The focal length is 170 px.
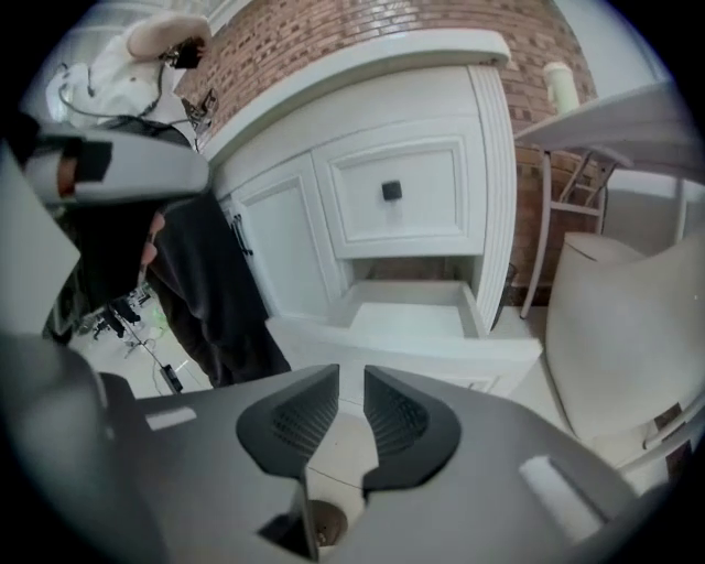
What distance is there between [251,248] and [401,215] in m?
0.422

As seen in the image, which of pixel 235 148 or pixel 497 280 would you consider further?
pixel 235 148

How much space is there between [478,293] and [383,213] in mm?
244

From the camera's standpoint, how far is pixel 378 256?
0.328m

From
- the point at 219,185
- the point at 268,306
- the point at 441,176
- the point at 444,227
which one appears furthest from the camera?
the point at 268,306

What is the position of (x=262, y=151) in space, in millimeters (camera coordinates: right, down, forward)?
(-205, -294, 291)

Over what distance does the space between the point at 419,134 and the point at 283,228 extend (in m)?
0.341

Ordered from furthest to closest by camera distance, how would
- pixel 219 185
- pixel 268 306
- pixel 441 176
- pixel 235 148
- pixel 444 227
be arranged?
pixel 268 306 > pixel 219 185 > pixel 235 148 > pixel 444 227 > pixel 441 176

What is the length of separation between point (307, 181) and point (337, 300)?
283 millimetres

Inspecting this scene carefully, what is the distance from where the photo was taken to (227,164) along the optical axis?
1.099ft

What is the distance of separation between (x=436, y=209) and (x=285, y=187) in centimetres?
30.9

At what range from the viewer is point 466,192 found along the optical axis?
0.218 meters

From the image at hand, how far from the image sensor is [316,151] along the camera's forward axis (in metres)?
0.261

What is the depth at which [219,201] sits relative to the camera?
0.409 m

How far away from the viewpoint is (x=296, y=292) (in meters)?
0.468

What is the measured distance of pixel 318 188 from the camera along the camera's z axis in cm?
30.1

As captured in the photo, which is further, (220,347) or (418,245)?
(220,347)

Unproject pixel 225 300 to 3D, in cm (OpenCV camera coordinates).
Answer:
(-34.4, 4.9, 38.0)

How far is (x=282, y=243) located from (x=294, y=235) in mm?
51

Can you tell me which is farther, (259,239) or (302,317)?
(302,317)

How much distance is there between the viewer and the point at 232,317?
0.394 metres

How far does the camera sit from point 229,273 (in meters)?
0.393

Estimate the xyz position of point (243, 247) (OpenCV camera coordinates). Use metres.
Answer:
(-0.334, -0.105, 0.448)
